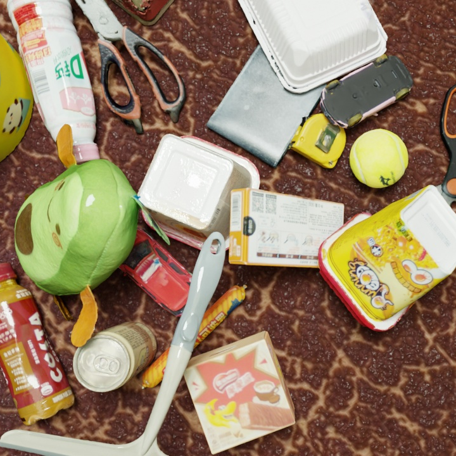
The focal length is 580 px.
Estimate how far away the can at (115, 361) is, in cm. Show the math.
Edges: (79, 382), (150, 328)
True size ~ 9.4 cm
Apparent size = sqrt((150 - 79)**2 + (382 - 328)**2) = 89 px
Distance from the camera = focal length * true size / apparent size = 580 * 9.4 / 89 = 61.3 cm
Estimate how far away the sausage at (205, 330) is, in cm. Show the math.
Edges: (142, 386), (246, 284)
True size ~ 16.5 cm
Apparent size = sqrt((246 - 142)**2 + (386 - 284)**2) = 146 px
Distance from the camera = focal length * true size / apparent size = 580 * 16.5 / 146 = 65.5 cm
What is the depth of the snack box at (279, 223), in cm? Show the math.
Edges: (229, 223), (343, 223)
True size ~ 12.1 cm
Apparent size = 343 - 229 = 114 px
Distance from the camera = focal length * true size / apparent size = 580 * 12.1 / 114 = 61.6 cm
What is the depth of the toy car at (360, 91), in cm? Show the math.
Edges: (324, 114), (406, 67)
True size ~ 10.8 cm
Apparent size = sqrt((406 - 324)**2 + (114 - 67)**2) = 95 px
Distance from the camera = focal length * true size / apparent size = 580 * 10.8 / 95 = 65.9 cm
